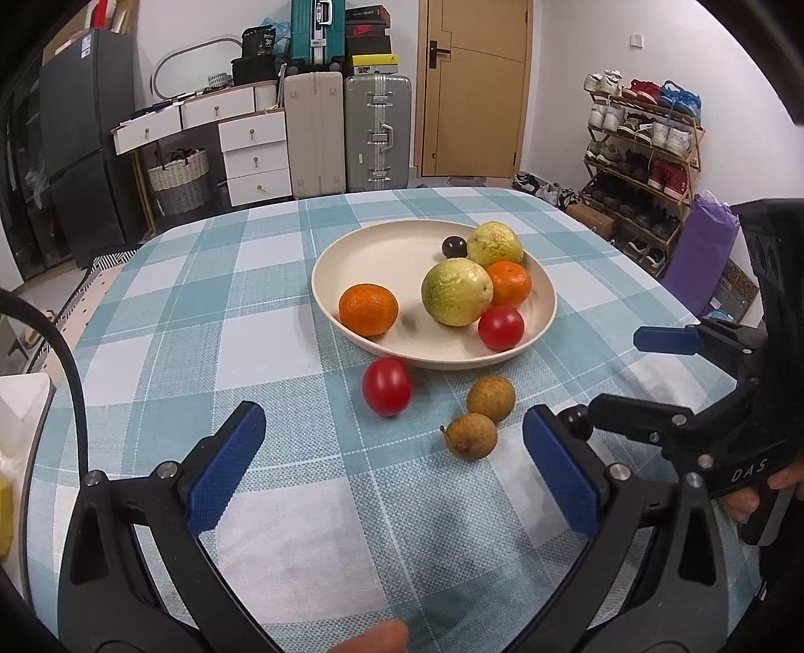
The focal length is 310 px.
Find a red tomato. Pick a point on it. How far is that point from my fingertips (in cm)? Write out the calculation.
Where the fingertips would meet: pixel (393, 395), depth ≈ 13.1 cm
Red tomato: pixel (500, 327), depth ≈ 22.7 cm
Ahead = object depth − fingertip depth = 22.7 − 13.1 = 9.6 cm
Right of the fingertips ≈ 8.2 cm
Down from the fingertips ≈ -2.5 cm
Total distance = √(ahead² + right² + down²) = √(9.6² + 8.2² + (-2.5)²) = 12.9 cm
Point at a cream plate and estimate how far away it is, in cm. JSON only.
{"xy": [352, 256], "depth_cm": 33.9}
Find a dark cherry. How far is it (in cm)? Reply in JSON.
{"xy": [454, 246], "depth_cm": 34.1}
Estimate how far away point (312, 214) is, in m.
0.475
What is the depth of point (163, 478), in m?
0.055
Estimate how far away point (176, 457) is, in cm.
16.2
